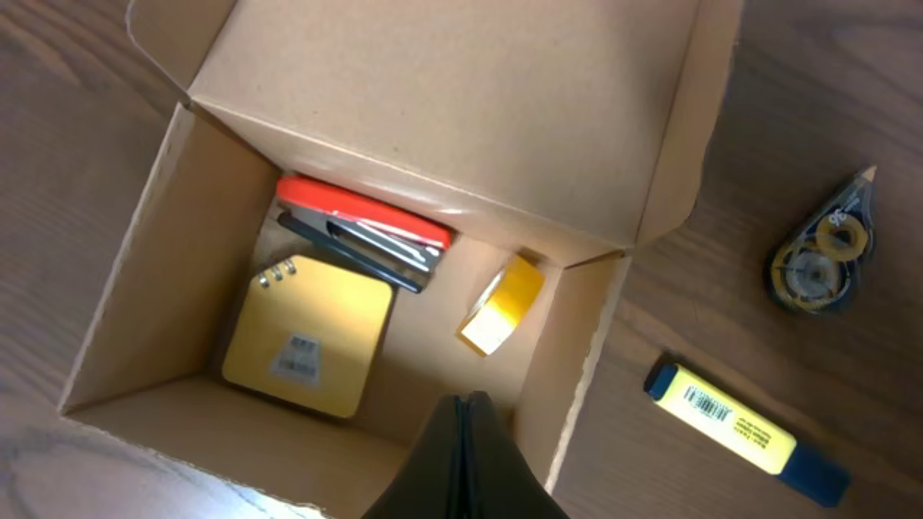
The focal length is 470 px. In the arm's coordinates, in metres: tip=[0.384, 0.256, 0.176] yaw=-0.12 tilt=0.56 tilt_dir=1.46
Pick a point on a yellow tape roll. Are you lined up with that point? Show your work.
Yellow tape roll: pixel (508, 297)
Going straight down, the gripper lands at: (460, 355)
Offset right in the image ≈ 0.024 m
Offset up in the image ≈ 0.032 m
Image right, in the arm's axes = (cos(yaw), sin(yaw)) = (cos(-0.12), sin(-0.12)) = (0.993, -0.120)
Image up, in the arm's axes = (-sin(yaw), cos(yaw)) = (0.120, 0.993)
Move = offset right · image right + offset up · image up = 0.024 · (0.993, -0.120) + 0.032 · (0.120, 0.993) = (0.028, 0.029) m
Target = tip + move = (0.384, 0.256) + (0.028, 0.029) = (0.412, 0.285) m
Length of the move = √(0.028² + 0.029²) = 0.040 m
Lined up (within 0.02 m)? 0.040 ≥ 0.02, so no
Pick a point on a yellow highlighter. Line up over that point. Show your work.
Yellow highlighter: pixel (697, 402)
Going straight down, the gripper lands at: (460, 355)
Offset right in the image ≈ 0.133 m
Offset up in the image ≈ -0.024 m
Image right, in the arm's axes = (cos(yaw), sin(yaw)) = (cos(-0.12), sin(-0.12)) = (0.993, -0.120)
Image up, in the arm's axes = (-sin(yaw), cos(yaw)) = (0.120, 0.993)
Move = offset right · image right + offset up · image up = 0.133 · (0.993, -0.120) + (-0.024) · (0.120, 0.993) = (0.129, -0.040) m
Target = tip + move = (0.384, 0.256) + (0.129, -0.040) = (0.513, 0.216) m
Length of the move = √(0.129² + (-0.040)²) = 0.135 m
Lined up before the move (within 0.02 m)? 0.135 ≥ 0.02, so no
